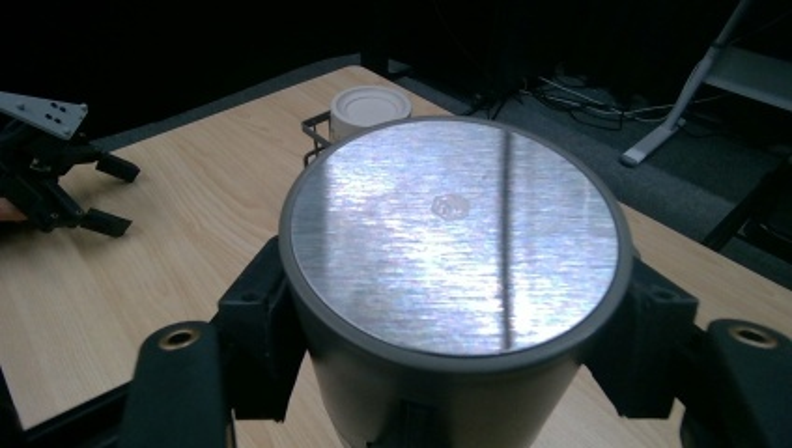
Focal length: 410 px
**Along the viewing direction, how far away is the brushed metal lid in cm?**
6.8

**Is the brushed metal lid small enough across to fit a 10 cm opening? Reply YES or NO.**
YES

